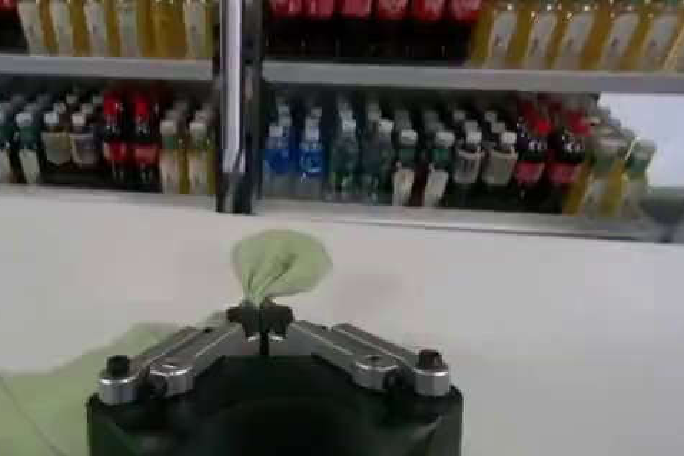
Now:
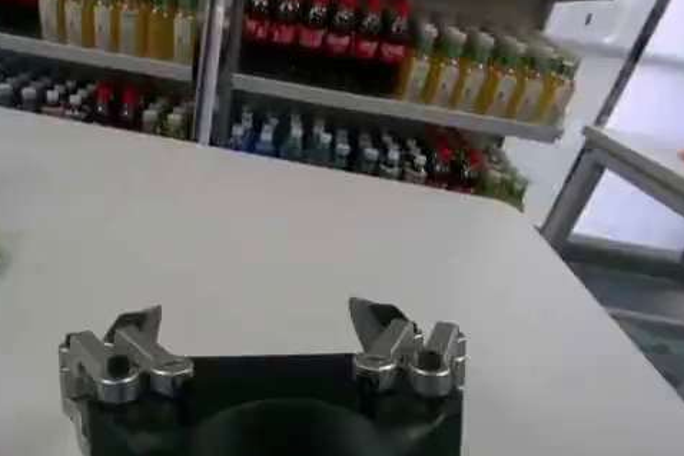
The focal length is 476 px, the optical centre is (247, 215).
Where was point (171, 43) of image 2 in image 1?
[182, 36]
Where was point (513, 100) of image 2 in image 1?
[632, 47]
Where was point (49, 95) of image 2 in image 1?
[47, 119]
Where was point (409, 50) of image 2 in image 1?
[488, 1]
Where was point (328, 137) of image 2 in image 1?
[388, 125]
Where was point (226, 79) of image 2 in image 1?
[255, 70]
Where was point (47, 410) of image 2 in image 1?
out of view
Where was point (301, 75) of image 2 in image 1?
[348, 52]
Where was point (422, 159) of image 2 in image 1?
[511, 137]
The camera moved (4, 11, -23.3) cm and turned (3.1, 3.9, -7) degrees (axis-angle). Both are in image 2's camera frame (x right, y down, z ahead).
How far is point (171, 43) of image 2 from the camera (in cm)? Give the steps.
Match in image 1: (182, 36)
Lens distortion: small
Corrected for the turn = (182, 36) rotated by (-3.1, -3.9, 7) degrees = (171, 55)
Parallax in y = 55 - 43 = 12 px
Pixels from centre = 55 - 215 = -160 px
Depth = (focal length × move down - pixels from centre × move ahead) / parallax = (476 × 11 - (-160) × (-23.3)) / 12 = (5236 - 3728) / 12 = 1508 / 12 = 125.7 cm
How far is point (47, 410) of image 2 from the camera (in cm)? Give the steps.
Match in image 1: out of view, so can't triangulate
Estimated depth ≈ 25.1 cm
